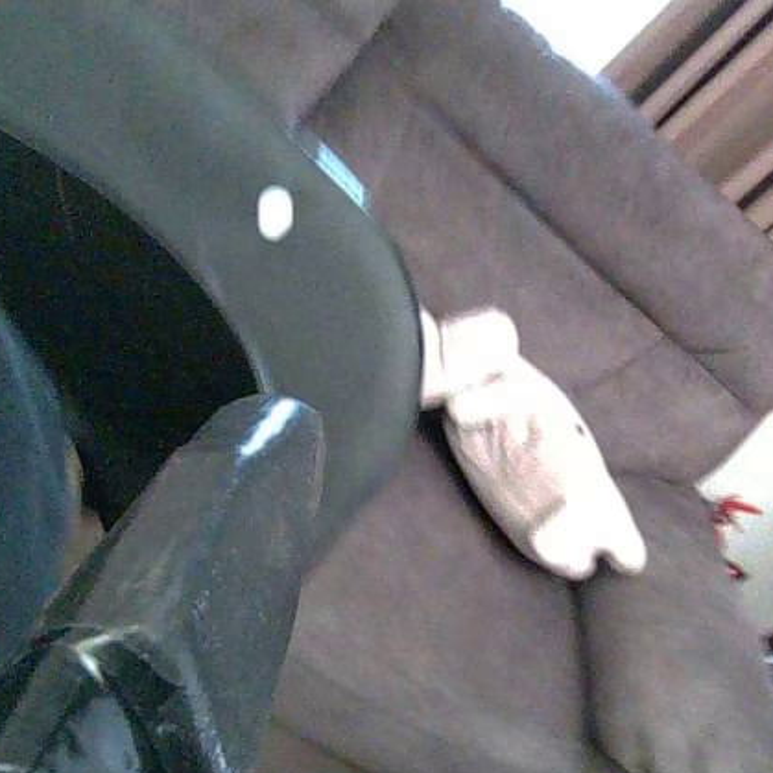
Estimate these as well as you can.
- What does the cloth at pixel (524,447) measure across, in centimeters? Number only.
= 15.7
- How far away from the viewer does the cloth at pixel (524,447) sit, in centimeters? Number only.
= 86.3
- What's the overall length of the cloth at pixel (524,447), in centimeters? Number only.
= 36.5
